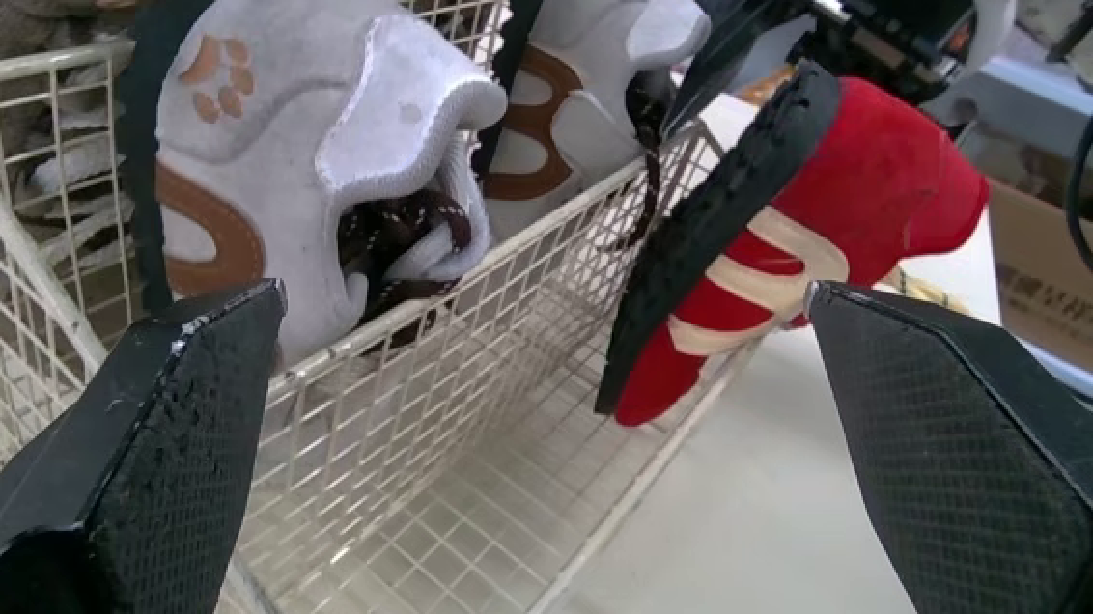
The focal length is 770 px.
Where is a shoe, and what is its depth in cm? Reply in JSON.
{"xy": [601, 20], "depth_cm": 27.9}
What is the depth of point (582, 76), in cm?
28.2
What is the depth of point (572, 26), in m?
0.283
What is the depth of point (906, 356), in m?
0.080
